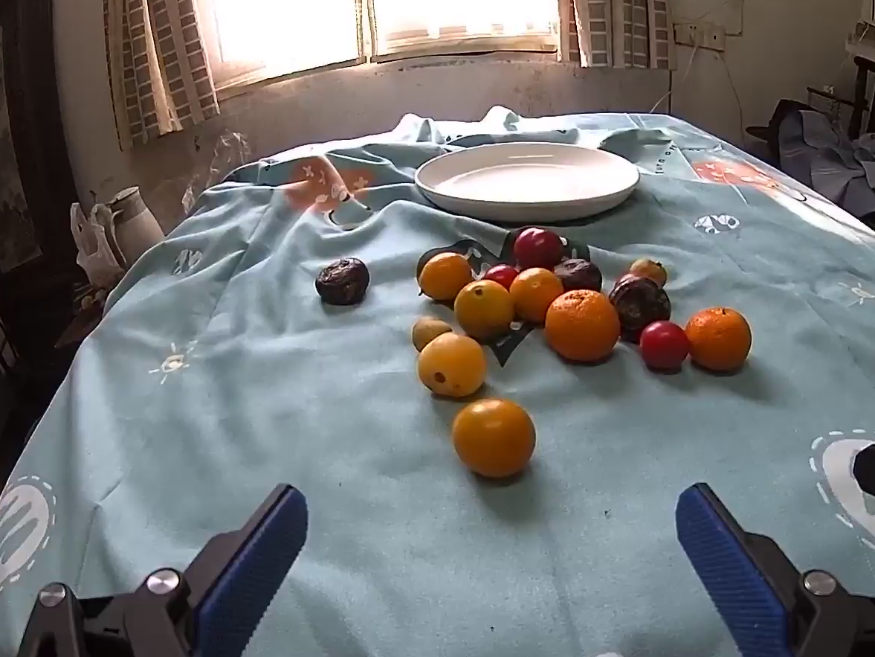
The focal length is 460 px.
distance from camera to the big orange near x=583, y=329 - 10.4 in.
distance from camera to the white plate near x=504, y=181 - 20.9 in.
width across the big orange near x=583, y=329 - 1.8 in.
